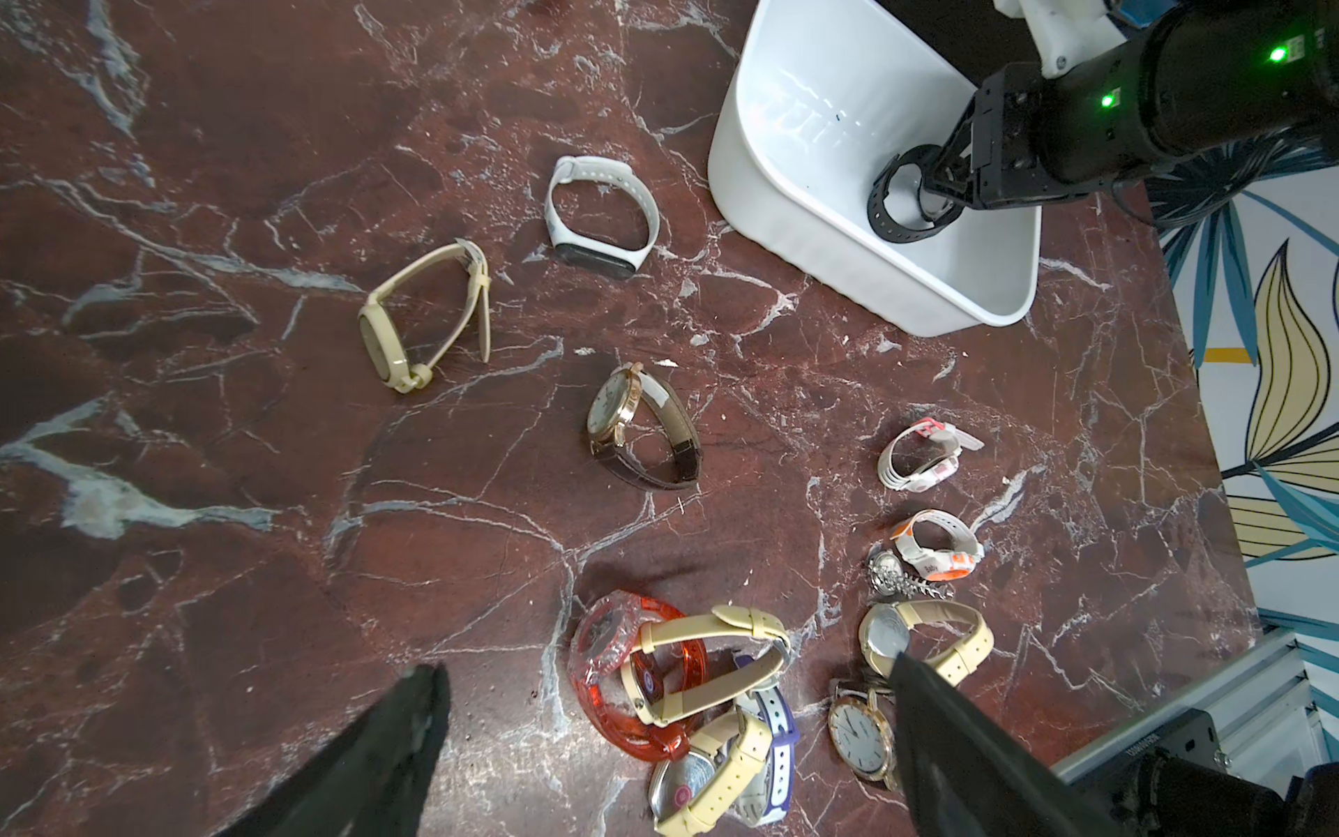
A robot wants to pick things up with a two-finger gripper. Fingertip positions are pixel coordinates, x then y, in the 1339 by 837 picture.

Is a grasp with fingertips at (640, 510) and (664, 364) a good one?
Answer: Yes

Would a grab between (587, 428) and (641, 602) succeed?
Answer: No

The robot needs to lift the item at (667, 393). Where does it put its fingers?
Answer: [[613, 351], [676, 511]]

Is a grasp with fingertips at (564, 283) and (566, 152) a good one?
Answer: Yes

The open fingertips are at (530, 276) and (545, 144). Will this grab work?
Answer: No

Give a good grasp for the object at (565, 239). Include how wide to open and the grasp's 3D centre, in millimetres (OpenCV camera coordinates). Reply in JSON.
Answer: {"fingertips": [[529, 179], [665, 259]], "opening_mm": 87, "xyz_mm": [-40, -108, 275]}

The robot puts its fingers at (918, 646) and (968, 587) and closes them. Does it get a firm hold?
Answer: No

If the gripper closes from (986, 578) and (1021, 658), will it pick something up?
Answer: No

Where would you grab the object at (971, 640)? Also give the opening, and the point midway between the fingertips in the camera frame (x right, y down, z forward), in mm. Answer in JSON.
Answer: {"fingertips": [[902, 675], [950, 584]], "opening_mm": 64, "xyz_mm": [158, 120, 284]}

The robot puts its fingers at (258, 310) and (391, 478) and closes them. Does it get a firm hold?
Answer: No

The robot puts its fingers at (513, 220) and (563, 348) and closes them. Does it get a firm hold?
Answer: No

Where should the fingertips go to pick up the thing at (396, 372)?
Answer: [[398, 251], [469, 380]]

